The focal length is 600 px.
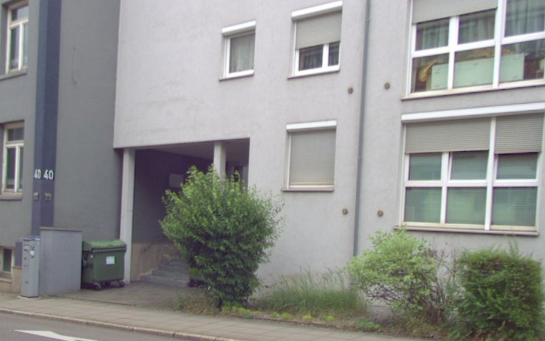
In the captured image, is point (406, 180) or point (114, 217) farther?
point (114, 217)

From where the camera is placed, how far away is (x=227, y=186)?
42.2 feet

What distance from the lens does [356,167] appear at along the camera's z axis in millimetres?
13940

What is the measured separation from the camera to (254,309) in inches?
509

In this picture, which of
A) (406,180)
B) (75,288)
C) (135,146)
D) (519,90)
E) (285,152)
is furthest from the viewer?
(135,146)

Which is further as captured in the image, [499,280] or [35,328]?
[35,328]

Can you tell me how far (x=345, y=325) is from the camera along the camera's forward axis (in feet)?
35.4

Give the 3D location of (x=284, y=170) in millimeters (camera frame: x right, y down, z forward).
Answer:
(290, 15, 15118)

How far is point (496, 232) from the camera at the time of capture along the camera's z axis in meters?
12.0

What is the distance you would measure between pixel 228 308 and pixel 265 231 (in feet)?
6.06

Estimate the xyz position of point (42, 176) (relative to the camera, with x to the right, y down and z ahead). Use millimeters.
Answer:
(-6618, 133, 16673)

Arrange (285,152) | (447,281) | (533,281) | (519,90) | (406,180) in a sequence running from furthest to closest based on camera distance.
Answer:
1. (285,152)
2. (406,180)
3. (519,90)
4. (447,281)
5. (533,281)

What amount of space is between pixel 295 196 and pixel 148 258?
7449mm

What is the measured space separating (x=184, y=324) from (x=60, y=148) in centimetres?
835

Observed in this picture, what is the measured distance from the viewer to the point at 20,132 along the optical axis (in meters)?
20.1

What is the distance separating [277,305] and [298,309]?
62 cm

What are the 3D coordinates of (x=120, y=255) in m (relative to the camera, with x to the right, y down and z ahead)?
(-4.57, 2.46, 17.43)

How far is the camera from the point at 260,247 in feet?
42.3

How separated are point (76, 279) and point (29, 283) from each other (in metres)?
1.46

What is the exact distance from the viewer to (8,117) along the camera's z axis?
1814cm

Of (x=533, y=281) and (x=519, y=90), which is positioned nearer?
(x=533, y=281)

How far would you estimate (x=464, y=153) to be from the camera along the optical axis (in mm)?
12956

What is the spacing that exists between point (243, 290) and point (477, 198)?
16.9ft
